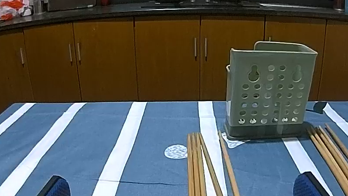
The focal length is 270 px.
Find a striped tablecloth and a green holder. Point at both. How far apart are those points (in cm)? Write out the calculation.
Striped tablecloth: at (78, 165), depth ≈ 35.2 cm
Green holder: at (270, 88), depth ≈ 38.8 cm
Offset in the image plane ≈ 29.9 cm
Depth offset = 38.8 − 35.2 = 3.6 cm
Distance = √(offset in the image plane² + depth offset²) = √(29.9² + 3.6²) = 30.1 cm
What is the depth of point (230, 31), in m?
1.52
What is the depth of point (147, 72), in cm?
160.9
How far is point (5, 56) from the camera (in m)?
1.56
